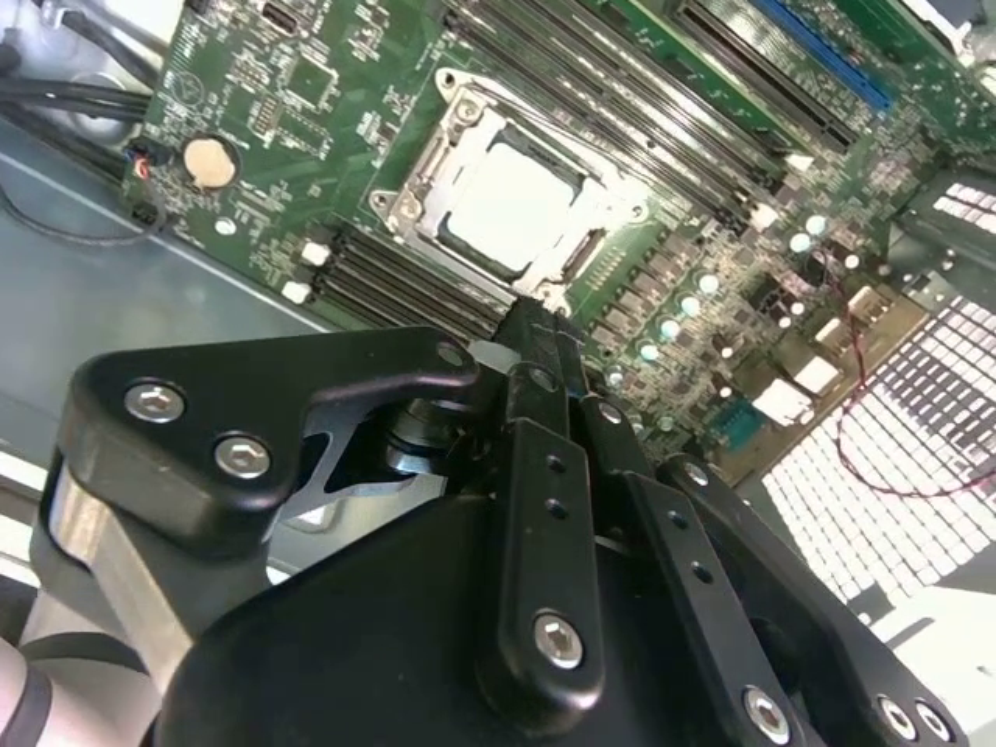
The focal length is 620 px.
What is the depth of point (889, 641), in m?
0.196
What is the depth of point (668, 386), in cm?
30.6
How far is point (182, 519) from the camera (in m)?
0.066
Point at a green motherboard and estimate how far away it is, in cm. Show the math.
Location: (665, 170)
Edges: (175, 225), (892, 225)
Span in the image = 892 - 175 = 717 px
Physical span ≈ 31.2 cm
Distance from the camera = focal length · physical span / span in the image = 620 · 31.2 / 717 = 27.0 cm
